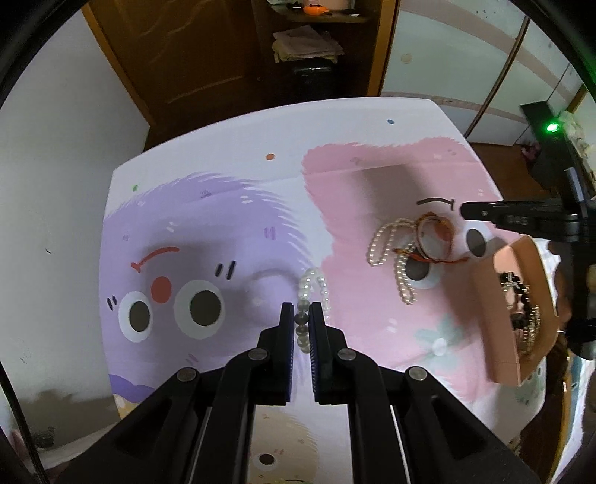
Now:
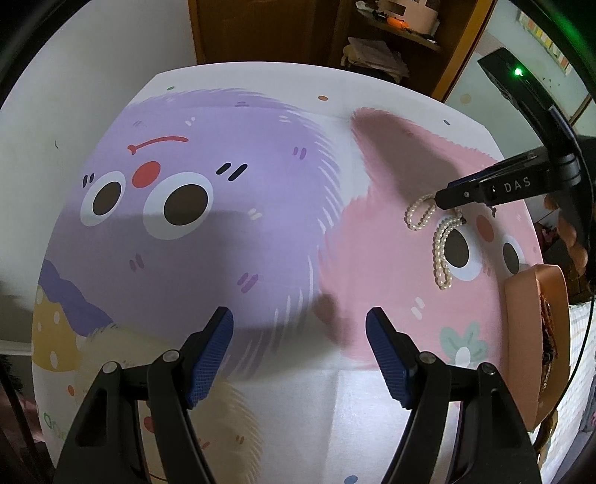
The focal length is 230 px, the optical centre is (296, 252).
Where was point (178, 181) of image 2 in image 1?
[191, 290]
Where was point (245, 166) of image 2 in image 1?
[234, 262]
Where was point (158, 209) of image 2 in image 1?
[186, 316]
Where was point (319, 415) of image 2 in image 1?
[343, 413]
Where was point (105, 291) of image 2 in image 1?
hidden
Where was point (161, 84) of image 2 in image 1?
[124, 182]
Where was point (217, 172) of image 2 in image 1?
[216, 274]
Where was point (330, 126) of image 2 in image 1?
[286, 191]
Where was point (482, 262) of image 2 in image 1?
[445, 262]
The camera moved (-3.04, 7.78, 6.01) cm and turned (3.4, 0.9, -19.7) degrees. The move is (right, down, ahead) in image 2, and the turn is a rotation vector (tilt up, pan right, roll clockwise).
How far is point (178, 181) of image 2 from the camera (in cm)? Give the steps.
Match in image 1: (191, 290)
Lens distortion: too large to triangulate
Depth by eye ≈ 18.0 cm
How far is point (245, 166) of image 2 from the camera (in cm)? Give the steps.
Match in image 1: (234, 262)
Lens distortion: too large to triangulate
Depth by eye ≈ 19.0 cm
